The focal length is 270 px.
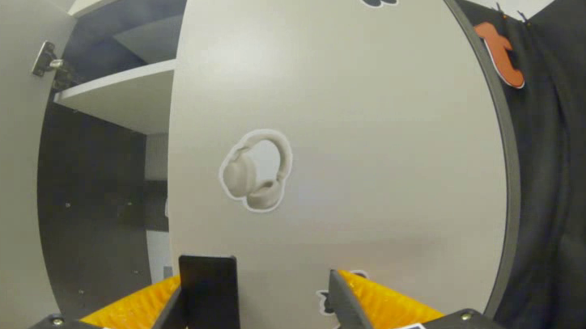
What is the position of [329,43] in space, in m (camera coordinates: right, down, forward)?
(0.031, -0.107, 0.182)

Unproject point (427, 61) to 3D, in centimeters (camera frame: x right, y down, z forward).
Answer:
(11.3, -9.4, 17.8)

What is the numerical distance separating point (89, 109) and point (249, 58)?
297 mm

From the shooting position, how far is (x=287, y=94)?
176 millimetres

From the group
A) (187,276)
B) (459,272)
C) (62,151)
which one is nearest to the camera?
(187,276)

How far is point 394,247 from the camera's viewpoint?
0.16 m

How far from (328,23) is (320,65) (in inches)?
1.99

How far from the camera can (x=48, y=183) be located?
231 millimetres

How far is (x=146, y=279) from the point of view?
0.42m

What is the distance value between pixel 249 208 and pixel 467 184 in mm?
160

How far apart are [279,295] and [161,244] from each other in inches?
16.10

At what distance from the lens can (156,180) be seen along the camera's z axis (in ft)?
1.55

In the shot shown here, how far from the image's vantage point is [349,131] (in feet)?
0.56

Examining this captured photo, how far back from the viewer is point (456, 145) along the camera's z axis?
0.550ft

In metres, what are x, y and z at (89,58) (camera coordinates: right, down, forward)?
(-0.320, -0.199, 0.291)

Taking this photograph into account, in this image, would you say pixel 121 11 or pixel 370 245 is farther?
pixel 121 11

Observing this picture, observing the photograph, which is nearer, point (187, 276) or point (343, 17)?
point (187, 276)

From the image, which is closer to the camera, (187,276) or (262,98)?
(187,276)

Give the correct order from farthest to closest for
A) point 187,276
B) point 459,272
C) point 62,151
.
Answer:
1. point 62,151
2. point 459,272
3. point 187,276

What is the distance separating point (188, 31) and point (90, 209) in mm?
338

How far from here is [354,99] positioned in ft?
0.57

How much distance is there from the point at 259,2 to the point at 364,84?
0.13 meters

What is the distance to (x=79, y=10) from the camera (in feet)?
0.75
